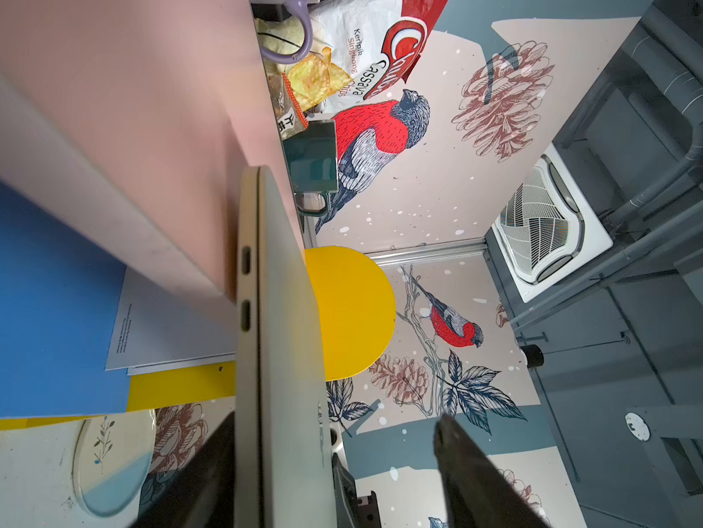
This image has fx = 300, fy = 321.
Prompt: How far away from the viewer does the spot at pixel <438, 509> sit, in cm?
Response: 67.4

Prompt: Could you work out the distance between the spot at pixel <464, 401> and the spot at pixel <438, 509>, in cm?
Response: 22.4

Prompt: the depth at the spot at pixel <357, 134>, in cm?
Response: 54.4

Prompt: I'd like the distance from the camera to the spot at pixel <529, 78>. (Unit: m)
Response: 0.498

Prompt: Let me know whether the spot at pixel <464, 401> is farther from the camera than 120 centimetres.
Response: no

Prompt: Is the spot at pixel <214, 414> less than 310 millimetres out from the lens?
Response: no

